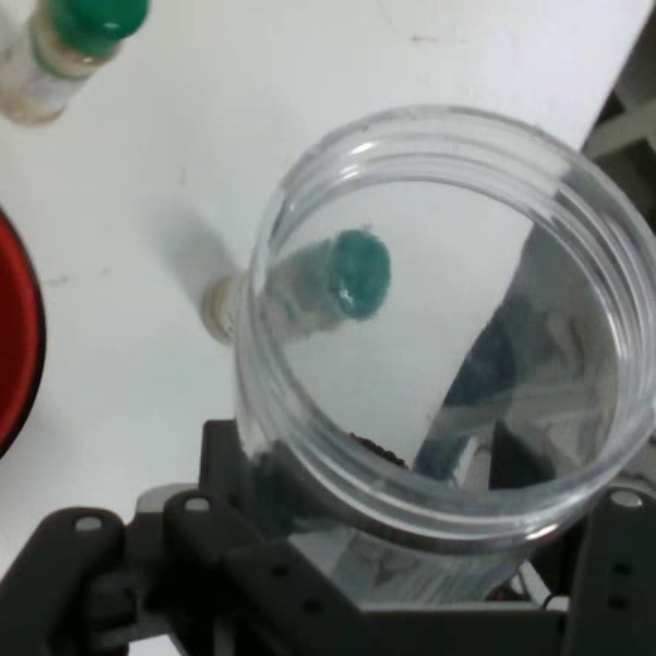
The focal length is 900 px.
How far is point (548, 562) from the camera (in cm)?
15.1
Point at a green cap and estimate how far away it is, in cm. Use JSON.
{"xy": [93, 26], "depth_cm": 34.8}
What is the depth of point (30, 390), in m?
0.35
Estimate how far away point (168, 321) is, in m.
0.46
